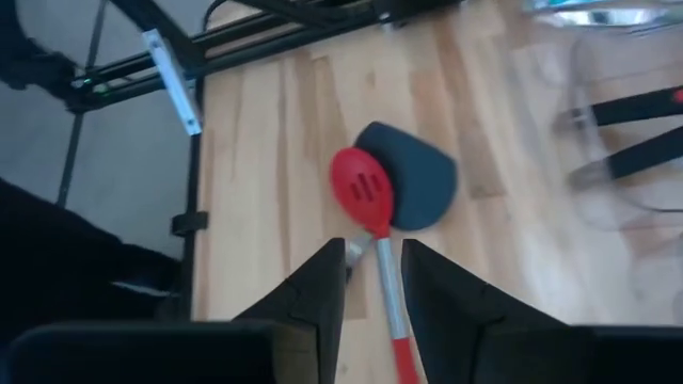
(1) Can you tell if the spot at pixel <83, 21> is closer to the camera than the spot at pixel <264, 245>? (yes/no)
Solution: no
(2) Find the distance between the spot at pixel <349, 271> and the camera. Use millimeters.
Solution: 389mm
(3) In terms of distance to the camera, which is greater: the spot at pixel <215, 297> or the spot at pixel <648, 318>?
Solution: the spot at pixel <215, 297>
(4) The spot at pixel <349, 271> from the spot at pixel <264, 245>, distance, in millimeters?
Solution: 125mm
